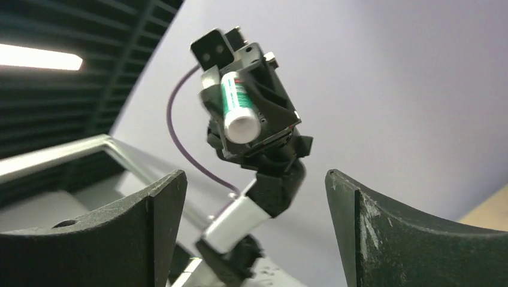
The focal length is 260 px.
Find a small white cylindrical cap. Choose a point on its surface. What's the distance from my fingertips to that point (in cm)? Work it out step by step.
Where the fingertips would meet: pixel (255, 193), depth ~ 14.8 cm
Small white cylindrical cap: pixel (242, 125), depth ~ 15.2 cm
Forward = object depth - fingertip depth = 15.2 - 14.8 = 0.4 cm
Right of the fingertips ~ -0.8 cm
Down from the fingertips ~ -3.9 cm
Straight-line distance = sqrt(forward**2 + right**2 + down**2) = sqrt(0.4**2 + (-0.8)**2 + (-3.9)**2) = 4.0 cm
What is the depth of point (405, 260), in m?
0.069
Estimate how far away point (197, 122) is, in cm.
79.7
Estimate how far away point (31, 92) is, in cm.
258.9
